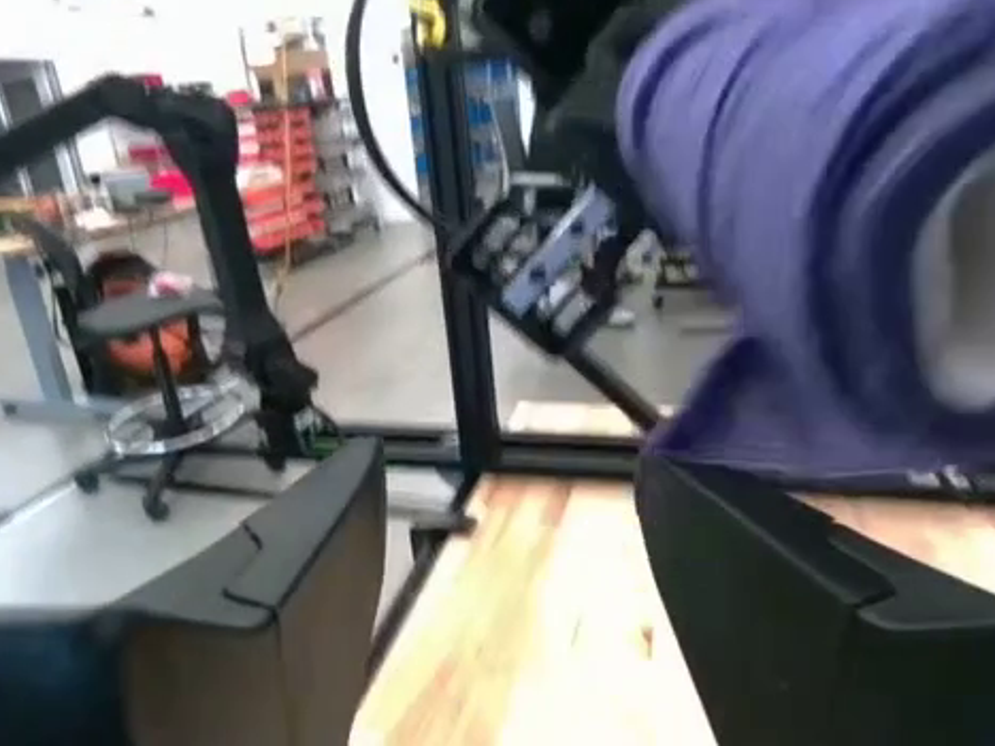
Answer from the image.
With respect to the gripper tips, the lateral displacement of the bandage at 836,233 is 2.6 cm right.
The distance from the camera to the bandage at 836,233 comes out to 6.5 cm.
